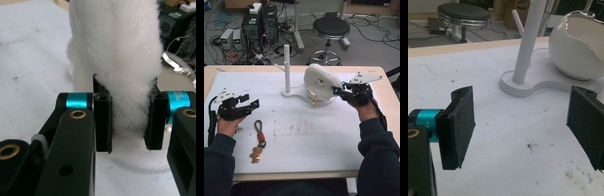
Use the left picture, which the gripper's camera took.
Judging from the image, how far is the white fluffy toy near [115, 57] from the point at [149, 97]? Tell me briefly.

Straight line: 1.0 inches.

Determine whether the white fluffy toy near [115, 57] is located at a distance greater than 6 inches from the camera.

No.

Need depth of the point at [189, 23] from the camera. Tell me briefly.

About 59.1 inches from the camera.

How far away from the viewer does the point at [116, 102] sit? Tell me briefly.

It's about 3.9 inches away.

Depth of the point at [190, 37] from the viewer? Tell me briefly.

I'd say 60.0 inches.

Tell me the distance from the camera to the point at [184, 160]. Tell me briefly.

Roughly 2.8 inches from the viewpoint.

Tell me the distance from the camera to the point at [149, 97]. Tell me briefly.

Around 3.7 inches.

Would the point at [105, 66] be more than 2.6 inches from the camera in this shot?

Yes.

